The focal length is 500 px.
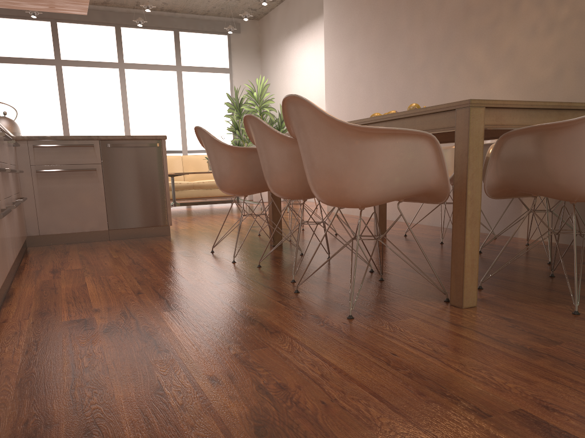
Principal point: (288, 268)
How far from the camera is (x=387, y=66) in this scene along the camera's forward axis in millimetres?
5103

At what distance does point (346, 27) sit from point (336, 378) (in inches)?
208

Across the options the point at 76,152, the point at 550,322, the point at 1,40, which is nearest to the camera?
the point at 550,322

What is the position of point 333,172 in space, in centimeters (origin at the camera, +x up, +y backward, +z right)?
(37, -196, 18)

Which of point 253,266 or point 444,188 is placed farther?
point 253,266

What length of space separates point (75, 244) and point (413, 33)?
359 centimetres

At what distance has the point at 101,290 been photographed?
2.57m

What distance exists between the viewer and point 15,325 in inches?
79.1

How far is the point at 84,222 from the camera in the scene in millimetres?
4329

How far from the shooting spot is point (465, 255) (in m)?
1.99

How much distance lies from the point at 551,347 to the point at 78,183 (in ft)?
12.6

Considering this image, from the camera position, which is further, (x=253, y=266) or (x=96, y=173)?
(x=96, y=173)

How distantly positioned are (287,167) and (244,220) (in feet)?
10.7

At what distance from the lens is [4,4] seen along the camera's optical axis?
608 cm

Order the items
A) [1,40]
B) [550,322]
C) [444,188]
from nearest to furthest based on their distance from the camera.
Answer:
[550,322] < [444,188] < [1,40]

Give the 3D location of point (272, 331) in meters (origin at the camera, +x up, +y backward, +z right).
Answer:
(-0.23, -1.84, -0.06)

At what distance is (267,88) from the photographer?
330 inches

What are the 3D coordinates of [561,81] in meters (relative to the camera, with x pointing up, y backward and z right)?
(1.25, -3.39, 1.84)

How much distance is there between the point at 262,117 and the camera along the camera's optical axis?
902 cm

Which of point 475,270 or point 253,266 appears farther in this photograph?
point 253,266

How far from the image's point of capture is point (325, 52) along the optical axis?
6.18 meters

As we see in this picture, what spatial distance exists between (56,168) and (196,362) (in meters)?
3.28

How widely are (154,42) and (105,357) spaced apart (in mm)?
8803
